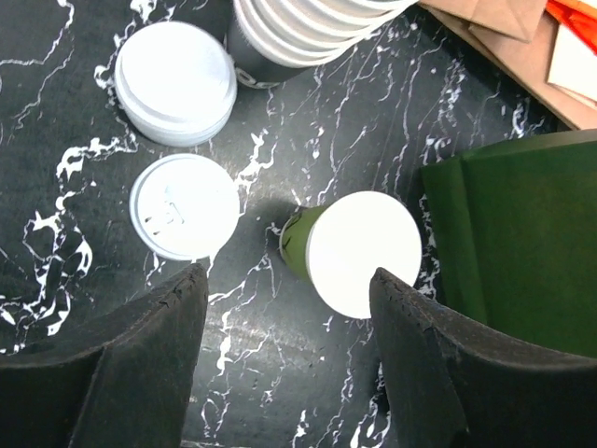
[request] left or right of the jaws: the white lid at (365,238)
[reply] It's right for the white lid at (365,238).
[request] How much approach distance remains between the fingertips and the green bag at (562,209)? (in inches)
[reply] Estimated 4.2 inches.
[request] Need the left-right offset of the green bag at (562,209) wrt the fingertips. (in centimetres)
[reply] It's 19.0 centimetres right.
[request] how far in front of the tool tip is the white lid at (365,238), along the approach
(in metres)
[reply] 0.090 metres or so.
